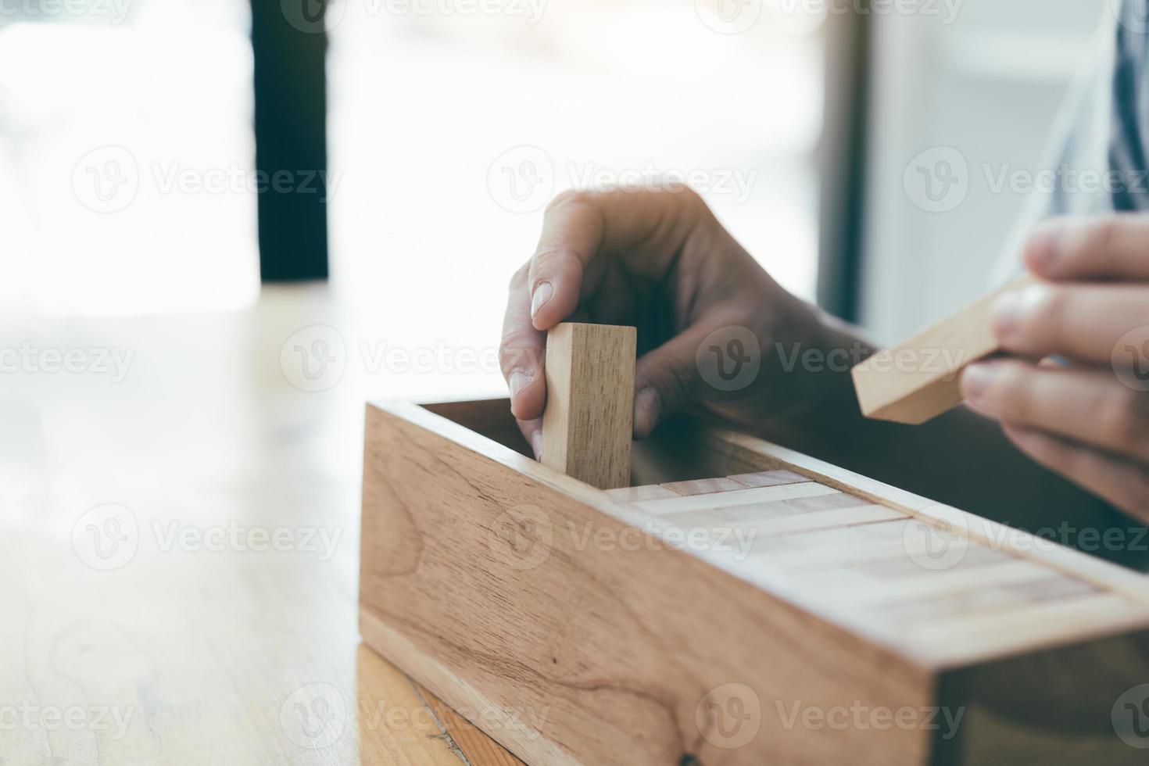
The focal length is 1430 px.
Is the wooden block held in fingers at (928, 366)'s width bigger than 10 mm? Return JSON. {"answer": true}
The wooden block held in fingers at (928, 366) — depth in mm? Return JSON. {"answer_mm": 400}
